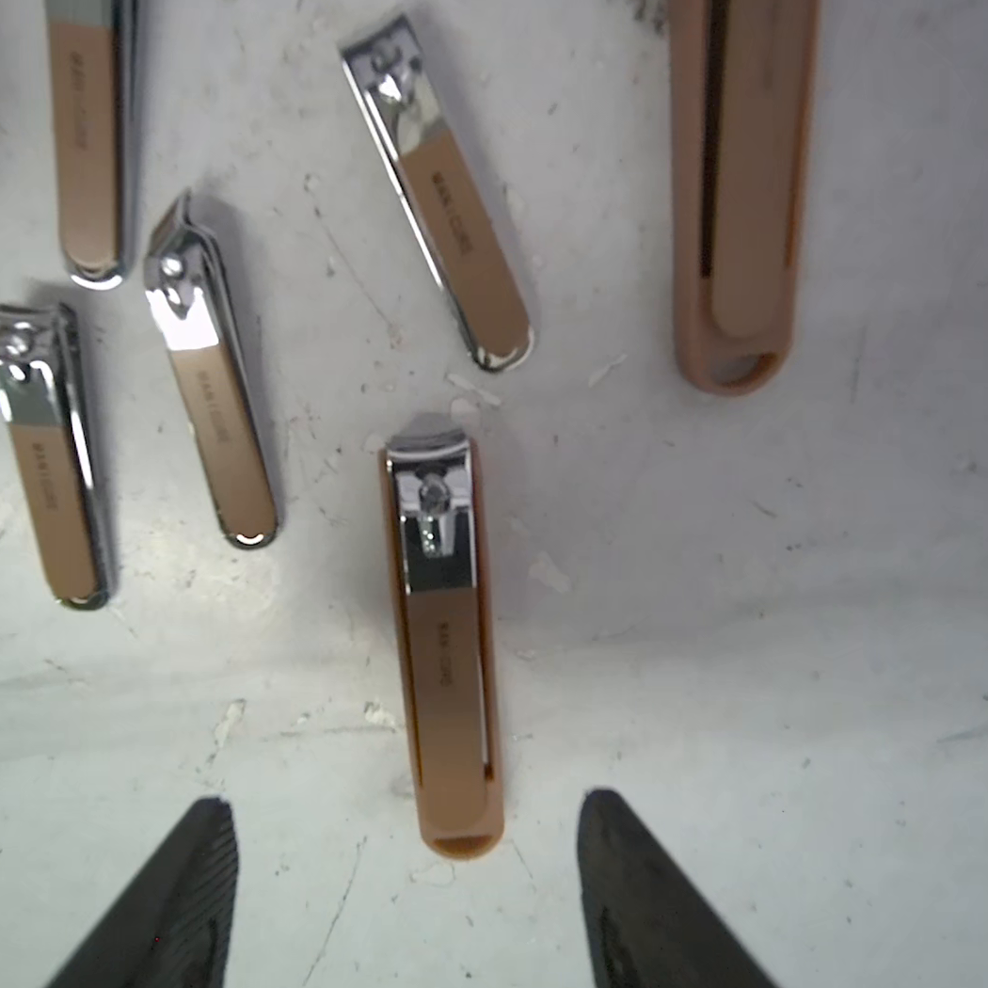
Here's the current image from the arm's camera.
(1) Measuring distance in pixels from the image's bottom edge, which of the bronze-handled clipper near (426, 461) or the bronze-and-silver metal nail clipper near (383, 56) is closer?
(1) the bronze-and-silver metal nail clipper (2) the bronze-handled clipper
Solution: 2
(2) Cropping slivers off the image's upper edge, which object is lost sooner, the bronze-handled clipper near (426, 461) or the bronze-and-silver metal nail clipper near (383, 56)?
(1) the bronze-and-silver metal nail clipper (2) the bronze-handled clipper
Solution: 1
